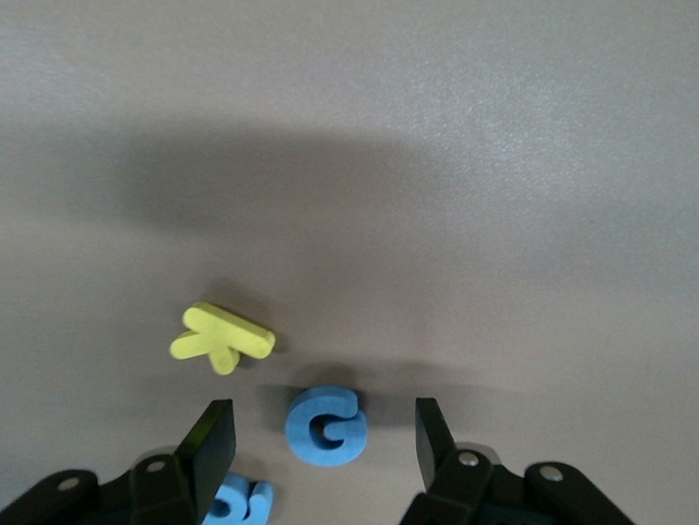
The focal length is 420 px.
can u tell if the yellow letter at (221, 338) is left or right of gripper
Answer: left
